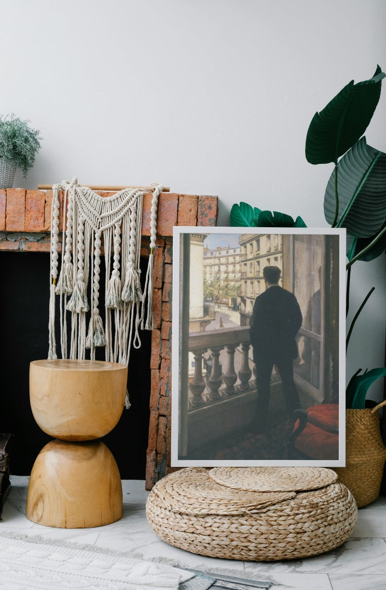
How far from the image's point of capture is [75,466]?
178cm

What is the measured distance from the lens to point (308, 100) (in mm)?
2402

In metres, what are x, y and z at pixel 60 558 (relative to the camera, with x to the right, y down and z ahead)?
(-0.38, 0.76, 1.53)

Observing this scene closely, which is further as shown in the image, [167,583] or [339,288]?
[339,288]

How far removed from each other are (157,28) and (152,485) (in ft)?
6.63

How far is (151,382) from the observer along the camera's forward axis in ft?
7.19

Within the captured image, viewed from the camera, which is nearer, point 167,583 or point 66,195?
point 167,583

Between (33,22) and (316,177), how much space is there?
148 centimetres

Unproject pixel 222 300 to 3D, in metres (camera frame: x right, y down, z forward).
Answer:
(0.11, 0.02, 1.92)

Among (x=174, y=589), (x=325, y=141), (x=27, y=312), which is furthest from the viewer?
(x=27, y=312)

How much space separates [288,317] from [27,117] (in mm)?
1507

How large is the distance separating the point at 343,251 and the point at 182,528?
1097mm

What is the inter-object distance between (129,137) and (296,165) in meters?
0.77

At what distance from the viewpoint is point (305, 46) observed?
241 centimetres

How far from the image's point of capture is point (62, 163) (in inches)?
94.7

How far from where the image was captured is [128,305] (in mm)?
2188

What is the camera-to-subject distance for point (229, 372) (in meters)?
1.91

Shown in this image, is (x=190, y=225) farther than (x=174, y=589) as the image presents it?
Yes

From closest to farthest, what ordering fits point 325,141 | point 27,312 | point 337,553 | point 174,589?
point 174,589 → point 337,553 → point 325,141 → point 27,312

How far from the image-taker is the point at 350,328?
2.24 metres

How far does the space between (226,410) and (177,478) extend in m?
0.29

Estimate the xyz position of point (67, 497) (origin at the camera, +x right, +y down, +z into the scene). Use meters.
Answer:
(-0.42, 0.68, 1.77)

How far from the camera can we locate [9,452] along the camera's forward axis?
2.03 meters
